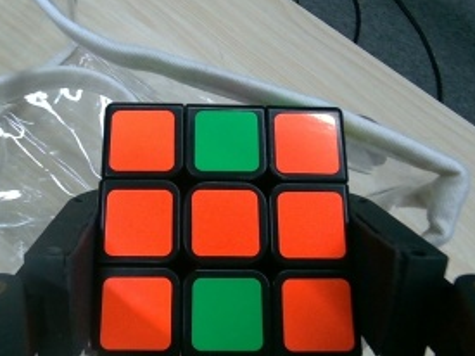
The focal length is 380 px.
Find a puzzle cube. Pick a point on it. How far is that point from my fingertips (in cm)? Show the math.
Where the fingertips would meet: at (213, 211), depth ≈ 11.2 cm
Puzzle cube: at (225, 234), depth ≈ 8.1 cm
Ahead = object depth − fingertip depth = 8.1 − 11.2 = -3.1 cm
Right of the fingertips ≈ 0.0 cm
Down from the fingertips ≈ 0.3 cm
Total distance = √(ahead² + right² + down²) = √((-3.1)² + 0.0² + 0.3²) = 3.1 cm
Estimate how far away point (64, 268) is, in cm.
6.5
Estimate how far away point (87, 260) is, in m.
0.075
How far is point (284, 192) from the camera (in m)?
0.083
